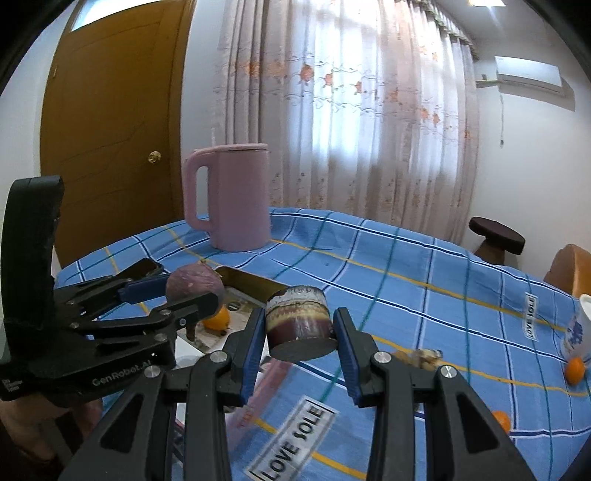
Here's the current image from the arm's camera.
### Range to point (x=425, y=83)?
Its depth is about 112.7cm.

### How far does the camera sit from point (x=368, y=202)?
The camera is 141.1cm from point (x=368, y=202).

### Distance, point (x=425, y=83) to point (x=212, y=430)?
It comes to 197.0cm.

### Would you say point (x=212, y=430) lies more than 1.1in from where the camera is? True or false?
True

